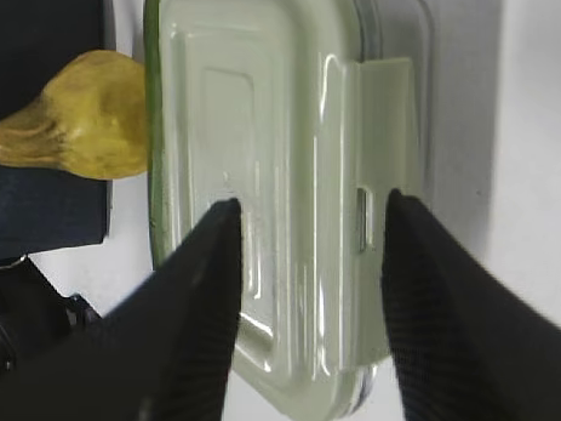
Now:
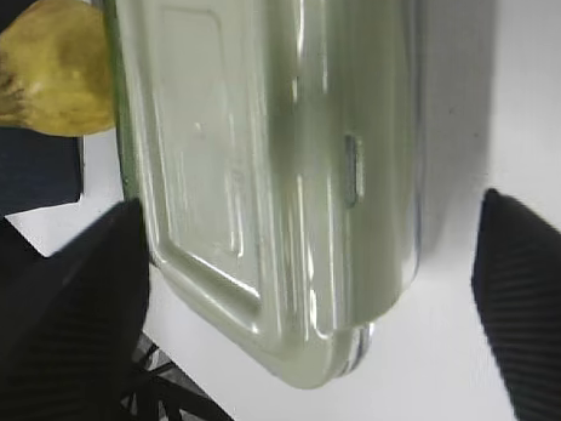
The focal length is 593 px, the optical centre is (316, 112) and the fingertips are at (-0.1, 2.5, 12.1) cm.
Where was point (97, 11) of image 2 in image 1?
[139, 65]
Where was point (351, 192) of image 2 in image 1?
[361, 240]
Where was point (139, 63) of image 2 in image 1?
[178, 116]
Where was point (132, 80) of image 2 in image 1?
[170, 130]
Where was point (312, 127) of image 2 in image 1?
[328, 180]
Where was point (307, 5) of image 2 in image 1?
[329, 74]
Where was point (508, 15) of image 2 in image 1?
[509, 85]
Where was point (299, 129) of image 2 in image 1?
[317, 181]
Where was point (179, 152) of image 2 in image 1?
[207, 198]
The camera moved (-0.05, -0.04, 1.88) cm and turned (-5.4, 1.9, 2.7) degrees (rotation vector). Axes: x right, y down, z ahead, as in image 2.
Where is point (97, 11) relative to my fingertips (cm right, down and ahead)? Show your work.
In image 1: (139, 65)
Lens distortion: small, but the parallax is too slight for a reliable depth
Depth ≈ 30.4 cm
Right of the camera = (x − centre x) × depth / focal length = (97 − 316) × 30.4 / 593 = -11.2 cm
Down from the camera = (y − centre y) × depth / focal length = (11 − 112) × 30.4 / 593 = -5.2 cm
From the fingertips = (right, down, depth) − fingertips = (-11.2, -5.2, 30.4) − (-0.1, 2.5, 12.1) = (-11.1, -7.7, 18.3) cm
Between the fingers? no
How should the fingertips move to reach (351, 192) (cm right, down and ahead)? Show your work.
In image 1: (361, 240)
Lens distortion: small
Without the rotation = (361, 240) rotated by (5.4, -1.9, -2.7) degrees = (345, 181)
Parallax in y = 181 − 192 = -11 px
Pixels from centre = 181 − 112 = 69 px
Depth = (focal length × move down − pixels from centre × move ahead) / parallax = (593 × (-0.04) − 69 × 1.88) / (-11) = (-23.72 − 129.72) / (-11) = -153.44 / (-11) = 13.9 cm
Right of the camera = (x − centre x) × depth / focal length = (351 − 316) × 13.9 / 593 = 0.8 cm
Down from the camera = (y − centre y) × depth / focal length = (192 − 112) × 13.9 / 593 = 1.9 cm
From the fingertips = (right, down, depth) − fingertips = (0.8, 1.9, 13.9) − (-0.1, 2.5, 12.1) = (0.9, -0.6, 1.8) cm
Between the fingers? no
